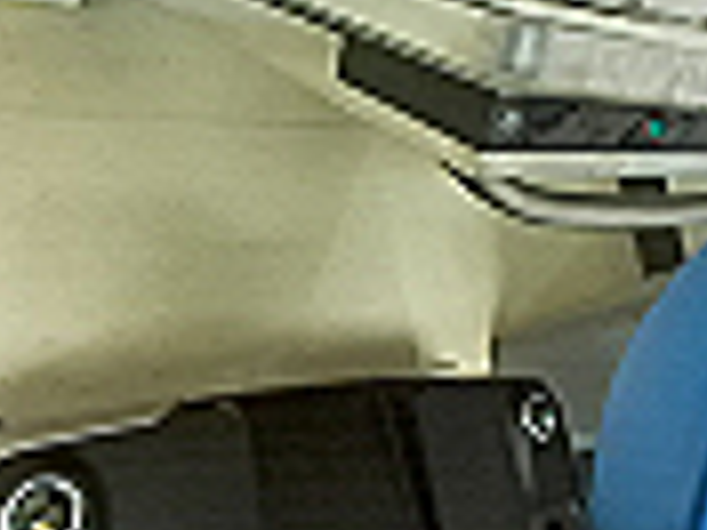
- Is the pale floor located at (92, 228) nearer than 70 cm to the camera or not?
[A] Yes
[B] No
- B
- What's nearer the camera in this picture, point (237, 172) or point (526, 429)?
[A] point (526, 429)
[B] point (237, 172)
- A
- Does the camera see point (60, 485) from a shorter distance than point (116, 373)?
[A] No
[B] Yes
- B
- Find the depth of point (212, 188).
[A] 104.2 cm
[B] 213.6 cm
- A
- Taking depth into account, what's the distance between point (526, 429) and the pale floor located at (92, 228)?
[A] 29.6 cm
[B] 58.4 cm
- B
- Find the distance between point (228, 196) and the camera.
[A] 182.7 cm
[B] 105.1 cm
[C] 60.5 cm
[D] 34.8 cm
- B
